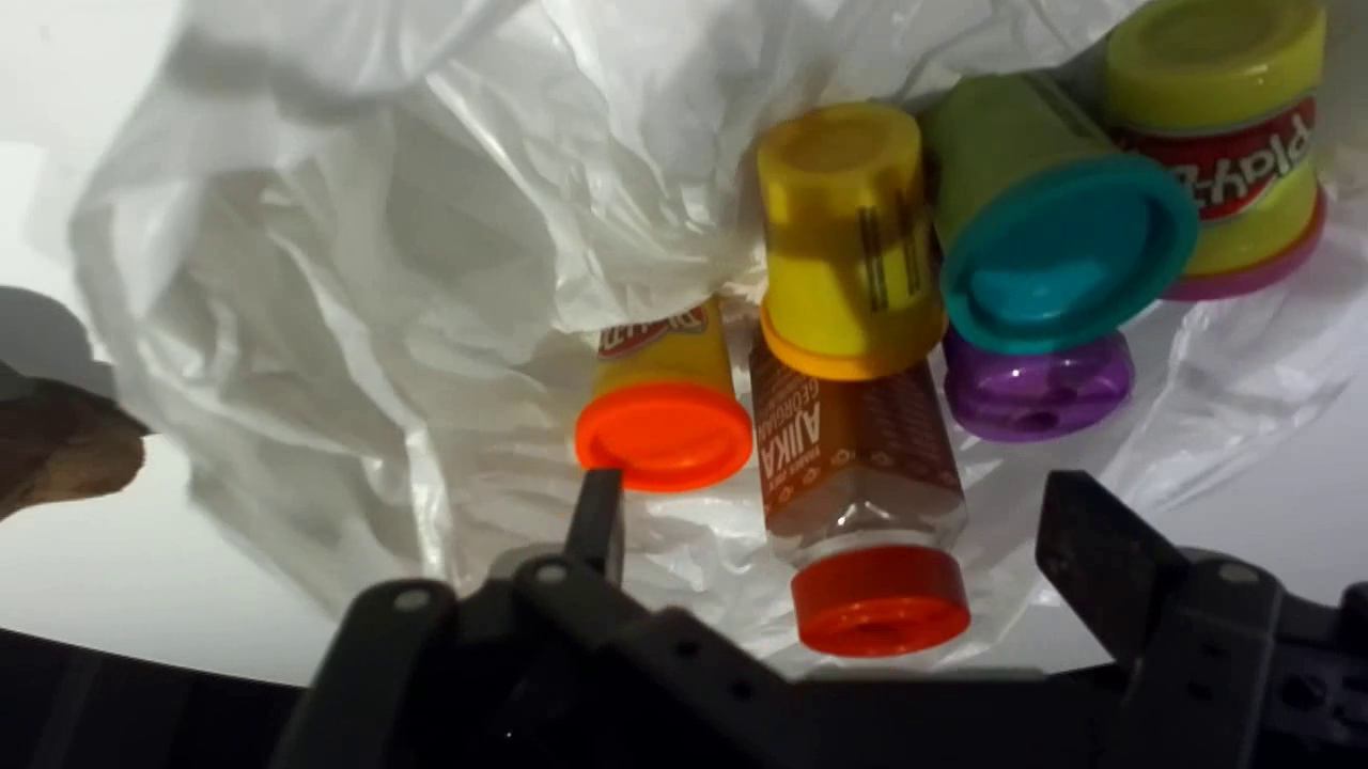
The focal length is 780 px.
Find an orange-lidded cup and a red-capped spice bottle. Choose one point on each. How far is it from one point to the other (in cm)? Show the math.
Orange-lidded cup: at (673, 427), depth: about 21.5 cm
Red-capped spice bottle: at (860, 470), depth: about 20.2 cm
Gap in the image plane: about 4.9 cm
Depth gap = 21.5 - 20.2 = 1.3 cm
Total distance = sqrt(gap in the image plane^2 + depth gap^2) = sqrt(4.9^2 + 1.3^2) = 5.1 cm
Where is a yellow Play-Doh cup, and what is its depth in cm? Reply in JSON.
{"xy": [1229, 150], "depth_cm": 16.1}
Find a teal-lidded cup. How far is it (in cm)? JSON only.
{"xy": [1069, 251], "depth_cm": 16.3}
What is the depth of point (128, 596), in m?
0.459
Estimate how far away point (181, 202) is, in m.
0.105
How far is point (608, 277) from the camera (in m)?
0.200
